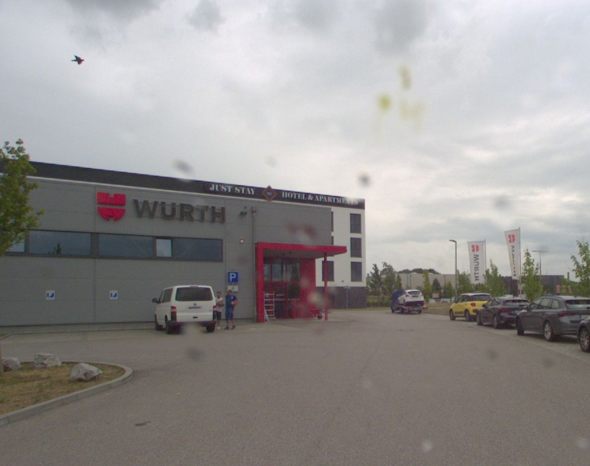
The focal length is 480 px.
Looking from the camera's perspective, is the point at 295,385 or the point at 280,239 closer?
the point at 295,385

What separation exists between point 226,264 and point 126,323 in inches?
218

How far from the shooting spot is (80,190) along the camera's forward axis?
82.2 feet

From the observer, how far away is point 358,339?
16.0 meters

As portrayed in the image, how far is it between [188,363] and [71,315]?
1459 centimetres

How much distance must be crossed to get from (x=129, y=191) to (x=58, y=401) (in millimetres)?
19410

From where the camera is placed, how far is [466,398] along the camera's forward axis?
6277 mm

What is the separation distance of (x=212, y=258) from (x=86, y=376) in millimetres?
17846

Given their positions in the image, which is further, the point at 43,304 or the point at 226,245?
the point at 226,245

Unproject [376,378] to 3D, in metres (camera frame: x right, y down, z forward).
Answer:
(1.49, 2.60, 8.36)

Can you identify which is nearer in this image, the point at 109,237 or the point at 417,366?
the point at 417,366

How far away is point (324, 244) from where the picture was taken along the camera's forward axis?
29066 mm

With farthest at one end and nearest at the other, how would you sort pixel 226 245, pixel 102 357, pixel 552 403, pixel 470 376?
pixel 226 245, pixel 102 357, pixel 470 376, pixel 552 403

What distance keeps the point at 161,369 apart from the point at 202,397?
11.9ft

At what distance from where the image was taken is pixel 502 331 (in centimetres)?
1809

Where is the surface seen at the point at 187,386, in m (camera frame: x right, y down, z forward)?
(-1.77, 2.61, 8.52)

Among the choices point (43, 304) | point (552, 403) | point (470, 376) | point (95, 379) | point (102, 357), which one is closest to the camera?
point (552, 403)

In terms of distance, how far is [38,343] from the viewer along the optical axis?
1792 centimetres

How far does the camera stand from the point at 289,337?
17.5 m

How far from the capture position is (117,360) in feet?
42.1

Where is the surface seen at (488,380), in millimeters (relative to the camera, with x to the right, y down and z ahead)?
(3348, 2508, 7611)

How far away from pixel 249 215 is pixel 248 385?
19866mm

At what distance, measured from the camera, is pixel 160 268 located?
25.8 meters
